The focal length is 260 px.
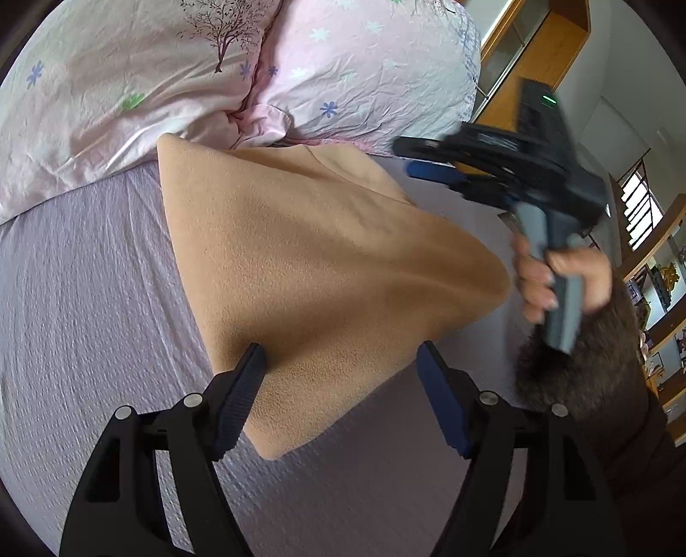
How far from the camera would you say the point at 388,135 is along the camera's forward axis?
388 millimetres

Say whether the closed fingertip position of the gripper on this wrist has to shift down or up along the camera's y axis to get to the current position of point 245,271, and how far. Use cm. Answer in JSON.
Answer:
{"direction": "up", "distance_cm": 3.9}

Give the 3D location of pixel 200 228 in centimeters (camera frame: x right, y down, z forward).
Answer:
(-8.3, -3.0, 13.9)

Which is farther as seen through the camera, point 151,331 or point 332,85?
point 332,85

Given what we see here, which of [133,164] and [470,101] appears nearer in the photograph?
[133,164]

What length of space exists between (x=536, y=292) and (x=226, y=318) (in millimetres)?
206

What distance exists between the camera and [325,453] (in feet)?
0.423

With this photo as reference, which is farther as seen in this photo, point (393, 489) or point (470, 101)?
point (470, 101)

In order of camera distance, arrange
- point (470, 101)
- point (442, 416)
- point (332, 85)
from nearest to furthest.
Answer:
point (442, 416) → point (332, 85) → point (470, 101)

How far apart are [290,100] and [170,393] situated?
320mm

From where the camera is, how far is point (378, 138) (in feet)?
1.298

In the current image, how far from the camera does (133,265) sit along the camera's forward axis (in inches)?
5.47

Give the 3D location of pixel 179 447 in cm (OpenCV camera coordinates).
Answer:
(-4.3, 4.5, 5.0)

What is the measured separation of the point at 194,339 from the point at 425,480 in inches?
6.85

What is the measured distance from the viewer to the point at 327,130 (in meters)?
0.328

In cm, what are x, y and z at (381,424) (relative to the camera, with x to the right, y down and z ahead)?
(2.6, 9.4, 15.3)

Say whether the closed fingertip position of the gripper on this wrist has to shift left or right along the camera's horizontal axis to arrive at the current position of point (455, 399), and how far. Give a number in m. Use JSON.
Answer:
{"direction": "right", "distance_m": 0.038}

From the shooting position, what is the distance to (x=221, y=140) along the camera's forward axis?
238 mm

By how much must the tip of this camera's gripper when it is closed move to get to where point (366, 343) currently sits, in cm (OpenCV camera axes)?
(1.4, 0.0, 1.1)

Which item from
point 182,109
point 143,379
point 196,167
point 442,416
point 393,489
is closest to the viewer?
point 442,416

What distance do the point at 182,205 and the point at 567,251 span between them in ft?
0.870

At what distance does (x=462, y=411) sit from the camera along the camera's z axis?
0.229 ft

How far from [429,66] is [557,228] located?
314mm

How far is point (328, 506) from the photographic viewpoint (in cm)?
10.8

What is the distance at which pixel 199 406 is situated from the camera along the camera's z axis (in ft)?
0.226

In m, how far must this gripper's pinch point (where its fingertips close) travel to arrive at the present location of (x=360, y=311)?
0.027

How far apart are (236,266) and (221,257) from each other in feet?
0.034
